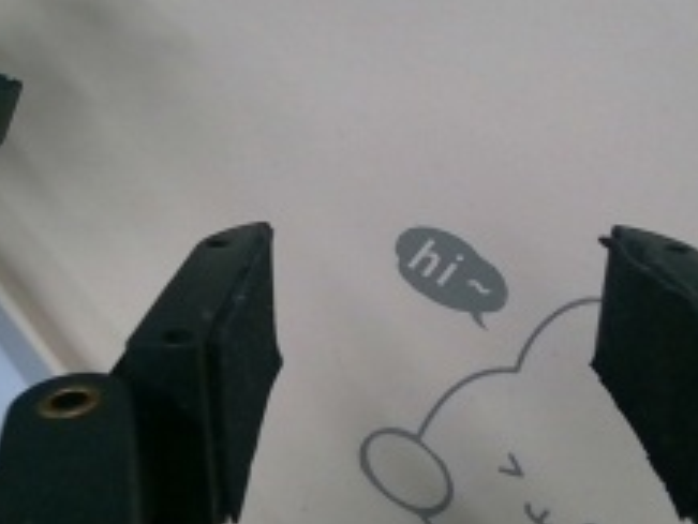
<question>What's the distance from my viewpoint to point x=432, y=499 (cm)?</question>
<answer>About 14.5 cm.</answer>
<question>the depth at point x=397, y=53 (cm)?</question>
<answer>Around 22.1 cm.</answer>
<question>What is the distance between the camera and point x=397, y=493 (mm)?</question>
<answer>Looks like 146 mm.</answer>
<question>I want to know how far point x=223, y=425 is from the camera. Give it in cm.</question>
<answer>Roughly 7.5 cm.</answer>
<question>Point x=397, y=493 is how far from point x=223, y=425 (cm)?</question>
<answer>Roughly 8.1 cm in a straight line.</answer>
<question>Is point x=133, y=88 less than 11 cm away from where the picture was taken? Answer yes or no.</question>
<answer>no</answer>
